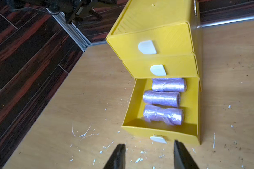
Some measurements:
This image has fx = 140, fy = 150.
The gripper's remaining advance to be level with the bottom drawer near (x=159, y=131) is 15.6 centimeters.
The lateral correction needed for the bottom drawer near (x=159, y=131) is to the right.
